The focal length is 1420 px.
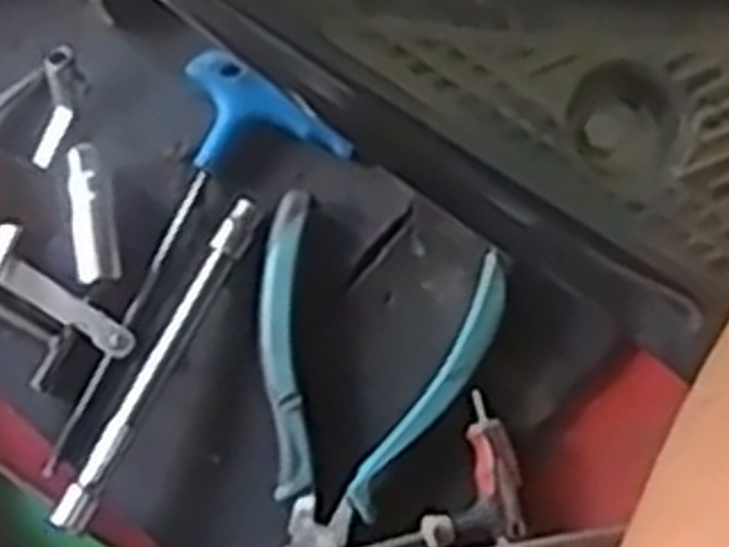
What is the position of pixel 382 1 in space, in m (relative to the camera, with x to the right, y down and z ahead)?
(0.004, -0.063, 0.332)

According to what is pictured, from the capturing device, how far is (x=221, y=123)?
0.66 m

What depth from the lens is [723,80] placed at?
0.35m

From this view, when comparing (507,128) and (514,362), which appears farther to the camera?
(514,362)

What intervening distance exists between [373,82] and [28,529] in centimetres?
50.4

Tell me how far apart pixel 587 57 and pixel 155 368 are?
0.32 m

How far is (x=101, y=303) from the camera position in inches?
25.30

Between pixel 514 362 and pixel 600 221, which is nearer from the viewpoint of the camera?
pixel 600 221

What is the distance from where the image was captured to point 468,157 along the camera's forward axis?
13.72 inches

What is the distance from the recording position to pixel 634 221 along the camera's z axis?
13.79 inches

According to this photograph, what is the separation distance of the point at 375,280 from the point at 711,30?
31.4 cm

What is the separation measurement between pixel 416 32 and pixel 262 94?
12.97 inches

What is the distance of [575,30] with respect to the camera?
34.7 centimetres

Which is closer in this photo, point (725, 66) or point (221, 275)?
point (725, 66)

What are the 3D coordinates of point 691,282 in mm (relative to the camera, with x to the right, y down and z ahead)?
(79, 2, 350)

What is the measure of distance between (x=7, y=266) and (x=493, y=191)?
1.124 feet

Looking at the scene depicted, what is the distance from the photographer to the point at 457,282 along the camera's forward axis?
64.1 cm

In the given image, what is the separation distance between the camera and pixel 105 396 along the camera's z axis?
2.032 feet

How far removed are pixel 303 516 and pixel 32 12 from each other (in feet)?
0.94

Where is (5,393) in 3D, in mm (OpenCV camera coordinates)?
(-163, 55, 640)

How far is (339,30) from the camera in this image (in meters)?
0.33
